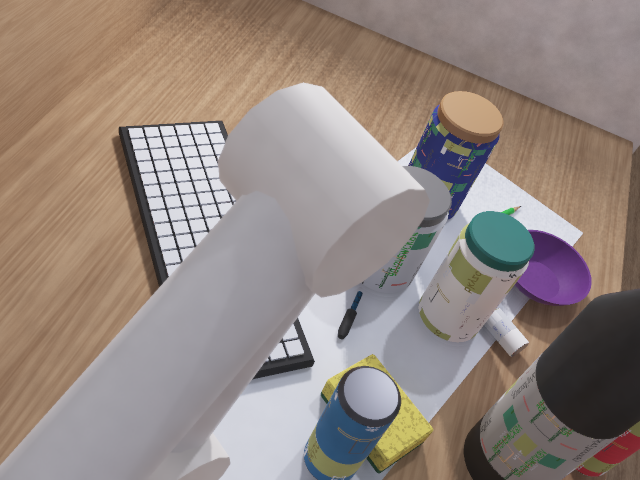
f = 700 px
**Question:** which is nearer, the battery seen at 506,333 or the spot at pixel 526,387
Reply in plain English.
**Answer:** Of the battery seen at 506,333 and the spot at pixel 526,387, nearest the camera position is the spot at pixel 526,387.

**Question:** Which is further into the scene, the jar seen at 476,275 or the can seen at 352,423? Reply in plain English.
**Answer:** Of the two, the jar seen at 476,275 and the can seen at 352,423, the farther is the jar.

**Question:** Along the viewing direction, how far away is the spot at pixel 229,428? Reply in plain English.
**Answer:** The scene depth at the spot at pixel 229,428 is 65.2 cm.

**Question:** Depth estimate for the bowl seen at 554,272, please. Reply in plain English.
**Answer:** The z-distance from the camera to the bowl seen at 554,272 is 87.6 cm.

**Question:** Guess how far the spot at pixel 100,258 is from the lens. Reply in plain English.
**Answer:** The spot at pixel 100,258 appears at a camera distance of 73.8 cm.

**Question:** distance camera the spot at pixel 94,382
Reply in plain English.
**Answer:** The scene depth at the spot at pixel 94,382 is 32.0 cm.

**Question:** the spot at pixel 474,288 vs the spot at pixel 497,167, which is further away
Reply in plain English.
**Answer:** Checking the spot at pixel 474,288 against the spot at pixel 497,167, the farther from the camera turns out to be the spot at pixel 497,167.

